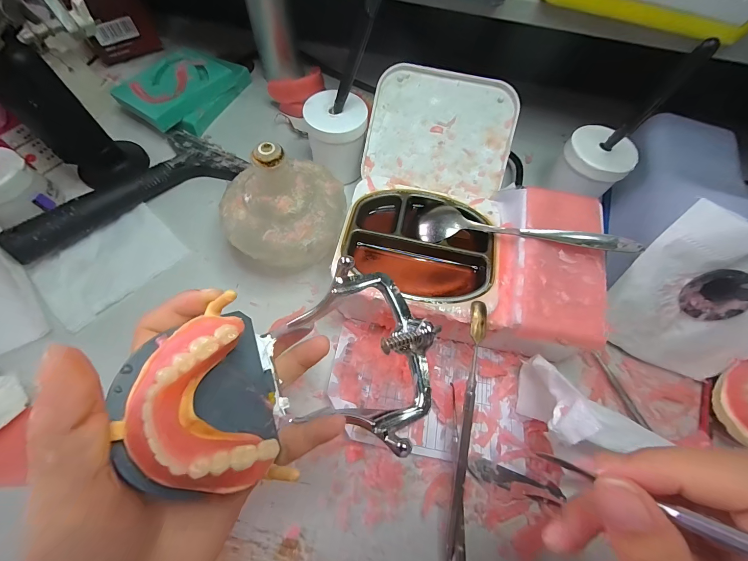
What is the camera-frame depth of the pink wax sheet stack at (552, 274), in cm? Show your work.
Edge pixels: (547, 189), (547, 358)
Real size parallel to the image plane ~ 11.9 cm
Apparent size = 358 - 189 = 169 px
Focal length ~ 320 px
Distance from the camera = focal length * real size / apparent size = 320 * 11.9 / 169 = 22.5 cm
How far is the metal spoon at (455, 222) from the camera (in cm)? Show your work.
Edge pixels: (416, 233), (642, 244)
Real size parallel to the image plane ~ 16.5 cm
Apparent size = sqrt((642 - 416)**2 + (244 - 233)**2) = 226 px
Distance from the camera = focal length * real size / apparent size = 320 * 16.5 / 226 = 23.4 cm
